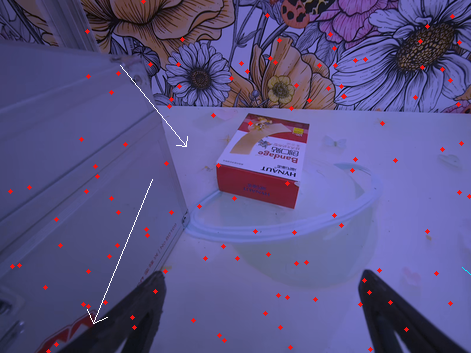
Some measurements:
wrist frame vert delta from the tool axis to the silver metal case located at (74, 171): 0.04 m up
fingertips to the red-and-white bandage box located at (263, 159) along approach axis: 0.16 m
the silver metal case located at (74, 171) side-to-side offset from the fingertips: 0.10 m to the left
